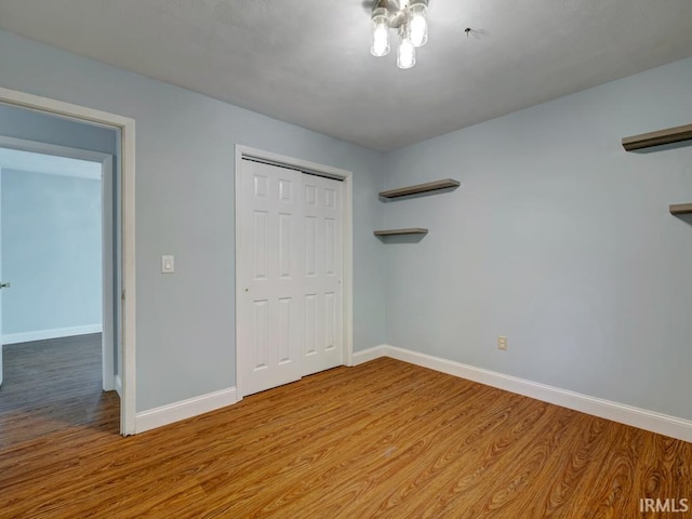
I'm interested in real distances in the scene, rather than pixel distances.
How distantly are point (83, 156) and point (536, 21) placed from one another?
361 cm

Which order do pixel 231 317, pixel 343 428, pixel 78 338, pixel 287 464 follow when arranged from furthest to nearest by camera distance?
pixel 78 338 > pixel 231 317 > pixel 343 428 > pixel 287 464

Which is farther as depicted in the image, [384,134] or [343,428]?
[384,134]

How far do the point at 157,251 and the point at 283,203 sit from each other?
48.0 inches

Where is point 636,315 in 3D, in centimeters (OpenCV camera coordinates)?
(209, 40, 230)

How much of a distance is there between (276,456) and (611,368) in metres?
2.50

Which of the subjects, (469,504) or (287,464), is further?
(287,464)

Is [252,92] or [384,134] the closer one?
[252,92]

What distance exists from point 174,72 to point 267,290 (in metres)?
1.85

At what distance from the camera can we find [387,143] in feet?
12.2

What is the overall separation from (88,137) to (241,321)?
217 centimetres

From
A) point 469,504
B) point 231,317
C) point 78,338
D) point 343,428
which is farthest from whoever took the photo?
point 78,338

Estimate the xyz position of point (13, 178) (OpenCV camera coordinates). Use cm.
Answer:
(-492, -119, 472)

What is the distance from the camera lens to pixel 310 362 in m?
3.39

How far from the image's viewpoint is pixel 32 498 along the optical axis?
1.63 m

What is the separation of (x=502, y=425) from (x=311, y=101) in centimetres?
293

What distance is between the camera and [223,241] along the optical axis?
269cm

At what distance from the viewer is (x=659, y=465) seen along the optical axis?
73.1 inches

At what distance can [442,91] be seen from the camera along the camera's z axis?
2.52 metres

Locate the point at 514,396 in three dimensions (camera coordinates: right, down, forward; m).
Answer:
(1.49, 1.21, 2.83)

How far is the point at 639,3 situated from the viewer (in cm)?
162

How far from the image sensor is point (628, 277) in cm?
233

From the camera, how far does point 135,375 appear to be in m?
2.24
